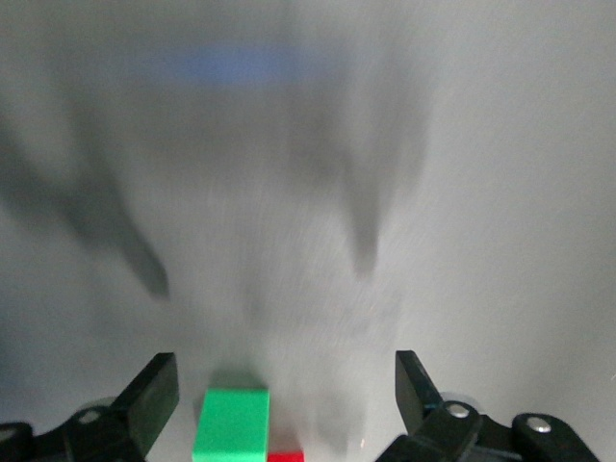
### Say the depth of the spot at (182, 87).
approximately 13 centimetres

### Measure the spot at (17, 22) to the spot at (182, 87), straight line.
approximately 5 centimetres

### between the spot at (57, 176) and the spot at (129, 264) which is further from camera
the spot at (129, 264)

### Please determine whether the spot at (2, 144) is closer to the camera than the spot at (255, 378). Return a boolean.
true

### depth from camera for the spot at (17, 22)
approximately 11 centimetres

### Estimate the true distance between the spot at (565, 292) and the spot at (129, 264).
approximately 21 centimetres

